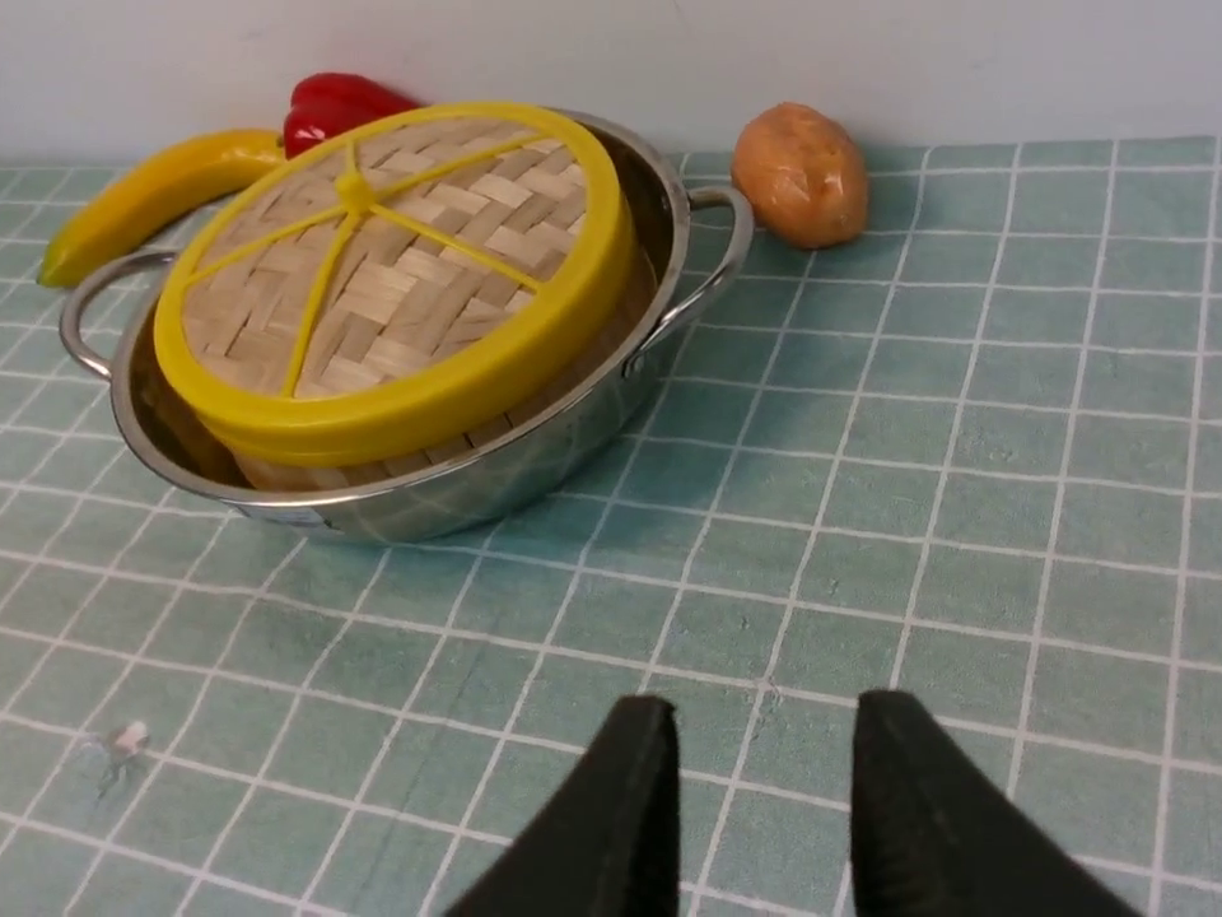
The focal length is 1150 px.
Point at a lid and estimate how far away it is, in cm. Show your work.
Pixel: (393, 288)
Endpoints: (167, 377), (621, 196)
Span in the image = sqrt((621 - 167)^2 + (377 - 196)^2) = 489 px
Actual span: about 21.6 cm
Distance from the camera = focal length * actual span / span in the image = 1150 * 21.6 / 489 = 50.8 cm
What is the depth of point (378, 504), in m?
0.474
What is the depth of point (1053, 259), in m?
0.558
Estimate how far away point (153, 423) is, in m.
0.526
